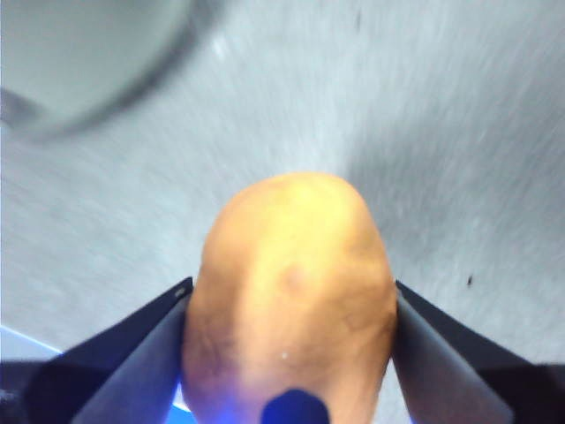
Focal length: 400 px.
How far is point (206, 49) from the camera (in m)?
0.26
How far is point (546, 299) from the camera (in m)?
0.23
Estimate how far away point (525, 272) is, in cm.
22.7
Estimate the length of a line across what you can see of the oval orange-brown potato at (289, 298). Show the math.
Real size ≈ 5.3 cm
Edge pixels: (289, 173), (289, 388)
Apparent size = 388 - 173 = 215 px
